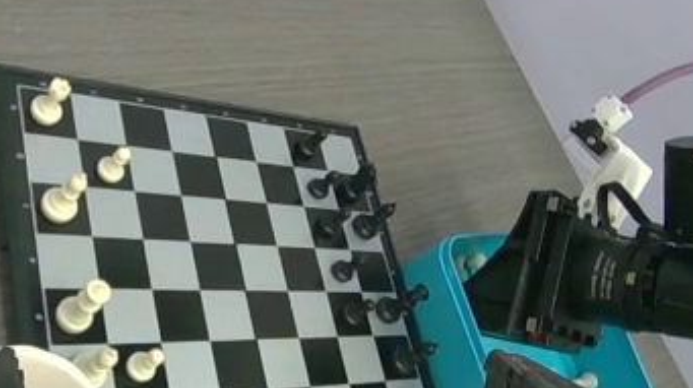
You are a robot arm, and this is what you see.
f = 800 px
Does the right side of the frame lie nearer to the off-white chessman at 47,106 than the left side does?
No.
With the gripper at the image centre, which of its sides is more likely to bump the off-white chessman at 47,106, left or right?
Left.
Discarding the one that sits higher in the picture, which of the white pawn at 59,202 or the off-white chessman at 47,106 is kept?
The white pawn.
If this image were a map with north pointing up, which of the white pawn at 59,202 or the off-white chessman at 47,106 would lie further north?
The off-white chessman.
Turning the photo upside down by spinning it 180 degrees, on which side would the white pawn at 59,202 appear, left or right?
Right.
